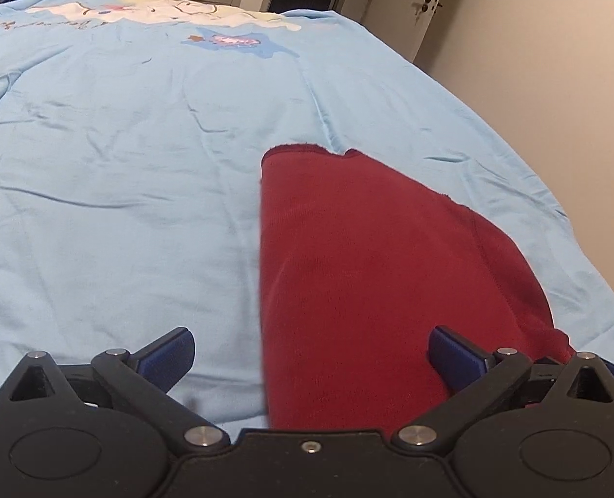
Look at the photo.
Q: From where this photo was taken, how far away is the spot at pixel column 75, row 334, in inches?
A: 6.2in
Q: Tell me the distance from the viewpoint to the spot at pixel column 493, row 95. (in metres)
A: 1.723m
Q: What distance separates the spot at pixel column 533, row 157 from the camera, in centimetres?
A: 147.3cm
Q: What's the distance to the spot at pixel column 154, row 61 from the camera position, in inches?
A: 19.0in
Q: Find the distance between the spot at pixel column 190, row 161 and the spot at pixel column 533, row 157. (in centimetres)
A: 171.1cm
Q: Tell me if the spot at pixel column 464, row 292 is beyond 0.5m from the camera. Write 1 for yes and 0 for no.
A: 0
